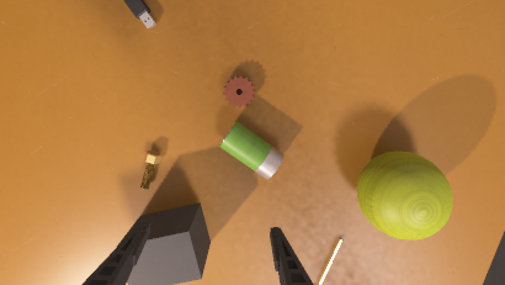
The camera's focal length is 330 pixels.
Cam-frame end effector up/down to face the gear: up
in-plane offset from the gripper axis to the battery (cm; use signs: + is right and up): +2.6, +0.9
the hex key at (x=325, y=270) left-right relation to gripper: right
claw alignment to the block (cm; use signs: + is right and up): -3.6, -5.8
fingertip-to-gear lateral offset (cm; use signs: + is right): +1.4
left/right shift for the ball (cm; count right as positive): +13.1
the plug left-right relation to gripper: left
